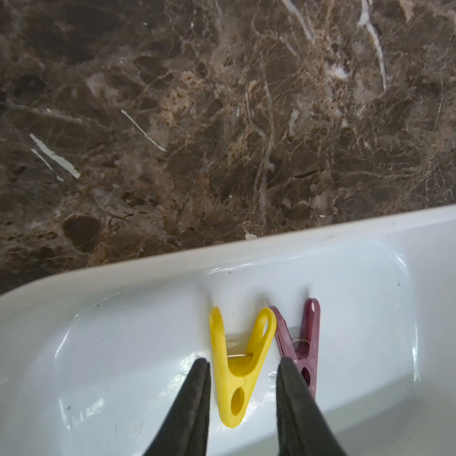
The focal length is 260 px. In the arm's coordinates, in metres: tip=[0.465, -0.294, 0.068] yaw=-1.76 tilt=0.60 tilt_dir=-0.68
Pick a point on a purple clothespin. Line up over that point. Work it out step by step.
Purple clothespin: pixel (305, 340)
Spot straight below the gripper: (220, 339)
Offset right in the picture ≈ 0.051 m
Offset up in the picture ≈ -0.007 m
Picture right, in the arm's axes = (cos(yaw), sin(yaw)) = (cos(-1.76), sin(-1.76)) = (-0.188, -0.982)
Picture up, in the arm's axes = (-sin(yaw), cos(yaw)) = (0.982, -0.188)
Move = offset right × picture right + offset up × picture up = 0.051 × (-0.188, -0.982) + (-0.007) × (0.982, -0.188) = (-0.016, -0.049) m
Goal = tip + move = (0.465, -0.294) + (-0.016, -0.049) = (0.449, -0.343) m
Distance to move = √((-0.016)² + (-0.049)²) = 0.052 m
Lined up before moving (within 0.02 m)? 0.052 ≥ 0.02, so no
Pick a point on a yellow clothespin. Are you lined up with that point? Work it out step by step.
Yellow clothespin: pixel (236, 380)
Spot straight below the gripper: (220, 339)
Offset right in the picture ≈ 0.008 m
Offset up in the picture ≈ -0.018 m
Picture right, in the arm's axes = (cos(yaw), sin(yaw)) = (cos(-1.76), sin(-1.76)) = (-0.188, -0.982)
Picture up, in the arm's axes = (-sin(yaw), cos(yaw)) = (0.982, -0.188)
Move = offset right × picture right + offset up × picture up = 0.008 × (-0.188, -0.982) + (-0.018) × (0.982, -0.188) = (-0.019, -0.004) m
Goal = tip + move = (0.465, -0.294) + (-0.019, -0.004) = (0.446, -0.298) m
Distance to move = √((-0.019)² + (-0.004)²) = 0.019 m
Lined up (within 0.02 m)? 0.019 < 0.02, so yes
